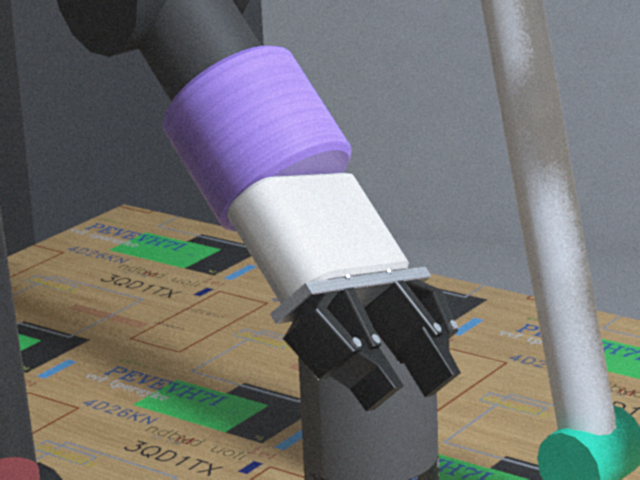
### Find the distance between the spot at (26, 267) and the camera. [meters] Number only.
2.04

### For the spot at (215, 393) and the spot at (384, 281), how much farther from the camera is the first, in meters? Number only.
0.85

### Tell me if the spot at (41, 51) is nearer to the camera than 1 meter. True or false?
False.

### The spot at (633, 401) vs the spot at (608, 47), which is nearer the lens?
spot at (633, 401)

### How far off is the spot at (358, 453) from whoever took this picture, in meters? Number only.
1.23

